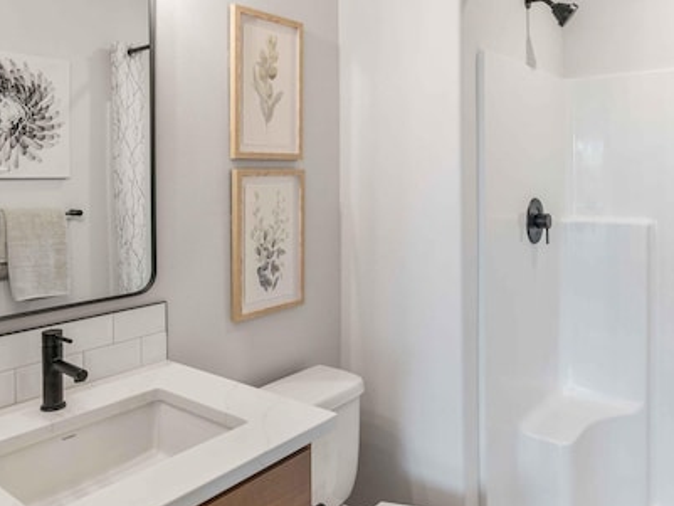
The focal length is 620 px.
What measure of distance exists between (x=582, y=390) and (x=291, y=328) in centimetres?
129

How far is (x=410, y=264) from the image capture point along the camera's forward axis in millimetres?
1942

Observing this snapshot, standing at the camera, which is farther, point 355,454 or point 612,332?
point 612,332

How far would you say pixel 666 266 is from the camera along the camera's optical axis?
2.36 meters

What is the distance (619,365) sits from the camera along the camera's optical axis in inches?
95.4

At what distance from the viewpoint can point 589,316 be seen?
2.50 metres

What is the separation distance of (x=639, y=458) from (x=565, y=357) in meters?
0.45

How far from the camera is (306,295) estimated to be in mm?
1997

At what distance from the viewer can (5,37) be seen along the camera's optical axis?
1232mm

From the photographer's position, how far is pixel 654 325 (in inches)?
93.7

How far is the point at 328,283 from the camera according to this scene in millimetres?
2088

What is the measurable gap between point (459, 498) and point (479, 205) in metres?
0.89

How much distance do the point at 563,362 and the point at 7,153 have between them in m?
2.15

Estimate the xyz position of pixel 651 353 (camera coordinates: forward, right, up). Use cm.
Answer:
(238, 121, -39)

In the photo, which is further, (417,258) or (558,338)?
(558,338)

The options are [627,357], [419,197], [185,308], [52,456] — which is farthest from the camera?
[627,357]

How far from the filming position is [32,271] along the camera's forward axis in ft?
4.23

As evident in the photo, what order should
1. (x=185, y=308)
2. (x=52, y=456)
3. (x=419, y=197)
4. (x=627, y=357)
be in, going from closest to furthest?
(x=52, y=456), (x=185, y=308), (x=419, y=197), (x=627, y=357)

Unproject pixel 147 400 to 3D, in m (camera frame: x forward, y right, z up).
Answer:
(1.36, -0.42, -0.33)

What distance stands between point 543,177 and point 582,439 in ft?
3.12

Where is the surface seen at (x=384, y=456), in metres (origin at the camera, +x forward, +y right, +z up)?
(2.03, 0.15, -0.67)

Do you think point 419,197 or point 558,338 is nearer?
point 419,197

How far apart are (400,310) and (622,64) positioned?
139 centimetres
